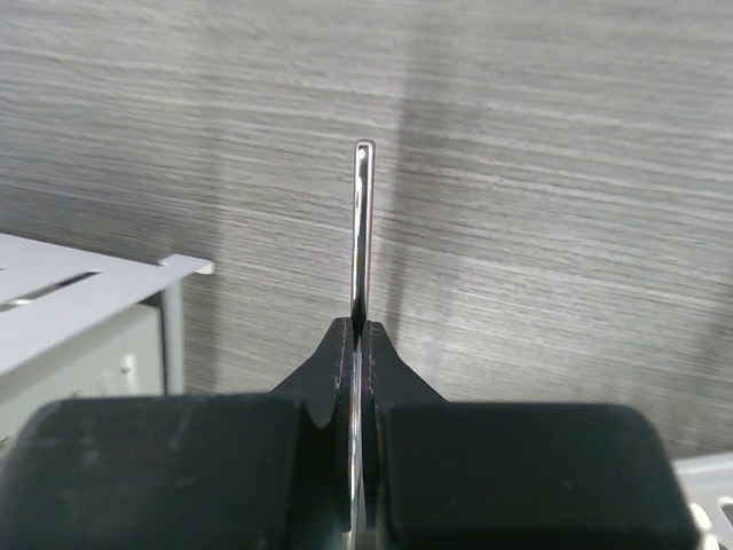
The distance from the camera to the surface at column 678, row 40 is 145 mm.
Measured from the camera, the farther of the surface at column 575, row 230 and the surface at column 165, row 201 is the surface at column 165, row 201.
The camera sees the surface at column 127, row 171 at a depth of 204 mm.
